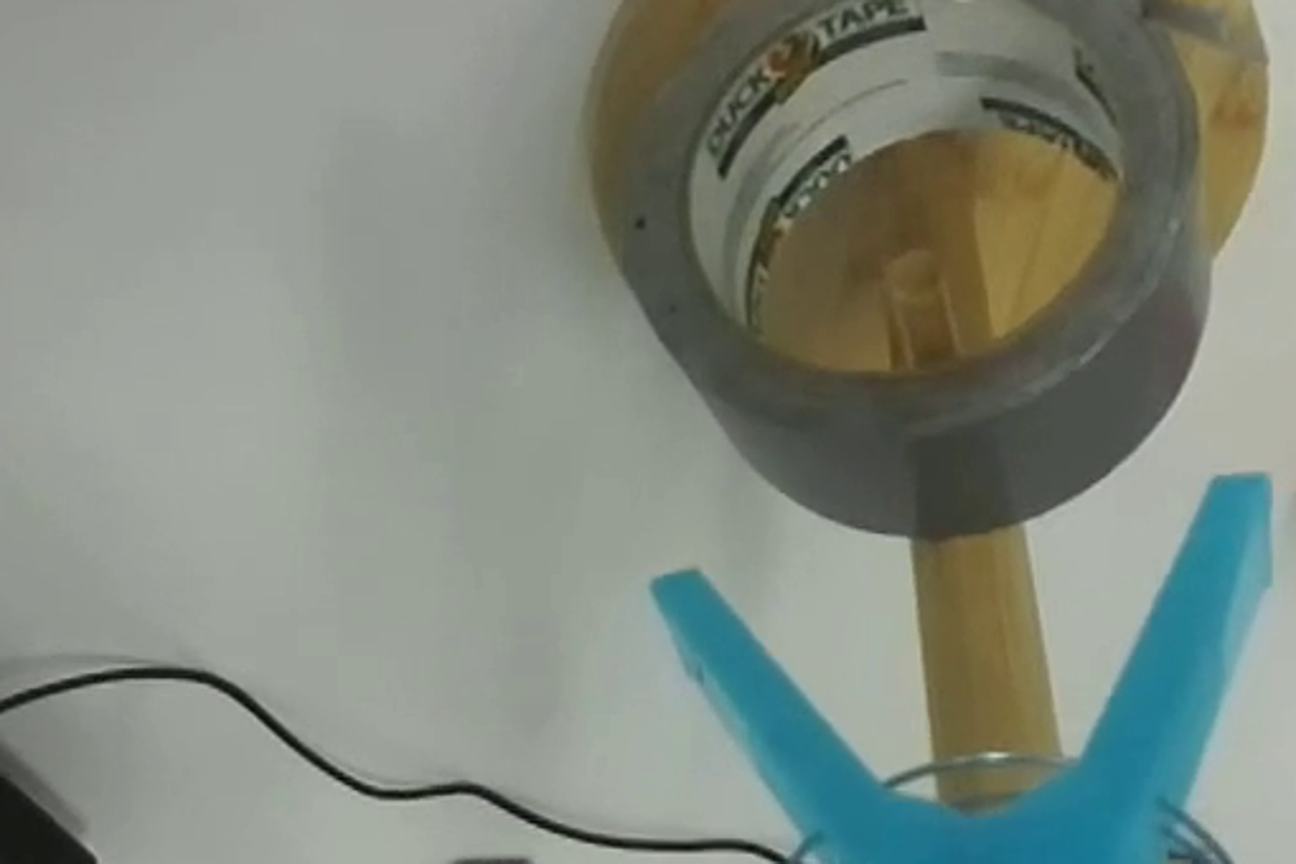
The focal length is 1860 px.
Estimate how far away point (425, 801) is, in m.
0.680
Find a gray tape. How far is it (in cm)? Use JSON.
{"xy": [951, 31], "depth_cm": 35.4}
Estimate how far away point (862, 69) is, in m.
0.364
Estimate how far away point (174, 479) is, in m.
0.559
